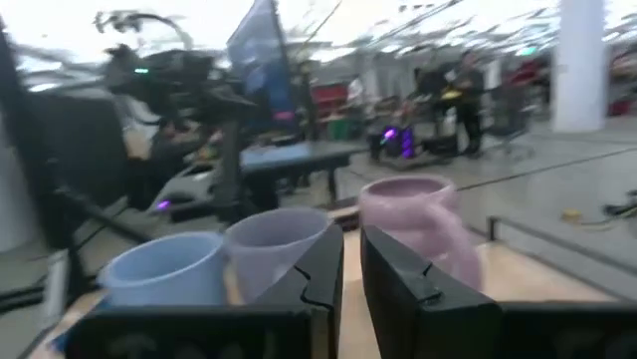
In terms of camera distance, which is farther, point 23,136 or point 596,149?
point 596,149

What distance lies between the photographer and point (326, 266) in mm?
74

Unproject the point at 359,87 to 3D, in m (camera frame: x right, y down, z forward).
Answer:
(0.573, -1.329, 4.588)

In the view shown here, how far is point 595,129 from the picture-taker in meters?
3.839

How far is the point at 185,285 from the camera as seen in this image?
225 mm

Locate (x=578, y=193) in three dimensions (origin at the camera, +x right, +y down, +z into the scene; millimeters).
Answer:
(2147, 110, 2638)

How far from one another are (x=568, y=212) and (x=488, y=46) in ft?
9.790

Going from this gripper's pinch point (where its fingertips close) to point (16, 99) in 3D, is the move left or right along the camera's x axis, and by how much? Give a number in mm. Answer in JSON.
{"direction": "left", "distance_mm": 550}

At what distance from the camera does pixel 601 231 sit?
2.052m

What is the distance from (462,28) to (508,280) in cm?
494.7

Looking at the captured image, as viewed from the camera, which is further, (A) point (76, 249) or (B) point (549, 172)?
(B) point (549, 172)

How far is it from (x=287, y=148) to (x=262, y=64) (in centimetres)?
43.5

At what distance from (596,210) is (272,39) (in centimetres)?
262.1

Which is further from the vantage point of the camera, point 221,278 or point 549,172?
point 549,172

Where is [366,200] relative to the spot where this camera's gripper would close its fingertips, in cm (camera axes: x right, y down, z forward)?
(3.0, -0.1, 16.7)

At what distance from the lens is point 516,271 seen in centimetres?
32.1

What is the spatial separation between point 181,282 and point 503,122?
384.5 centimetres

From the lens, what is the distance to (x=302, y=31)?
14.825 feet

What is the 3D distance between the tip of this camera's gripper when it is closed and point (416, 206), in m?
0.159

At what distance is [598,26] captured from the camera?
3.597m

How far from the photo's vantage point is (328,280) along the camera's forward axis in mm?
67

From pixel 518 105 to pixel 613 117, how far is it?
197.4cm

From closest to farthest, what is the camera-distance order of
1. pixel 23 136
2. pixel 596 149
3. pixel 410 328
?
pixel 410 328 → pixel 23 136 → pixel 596 149

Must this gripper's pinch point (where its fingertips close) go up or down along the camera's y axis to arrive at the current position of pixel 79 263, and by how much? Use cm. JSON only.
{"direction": "down", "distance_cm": 15.7}

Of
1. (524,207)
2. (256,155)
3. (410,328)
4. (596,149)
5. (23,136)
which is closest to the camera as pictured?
(410,328)

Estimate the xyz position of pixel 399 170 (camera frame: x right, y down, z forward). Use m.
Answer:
(0.909, -0.120, 3.661)

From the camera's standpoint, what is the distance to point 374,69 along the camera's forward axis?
4554 millimetres
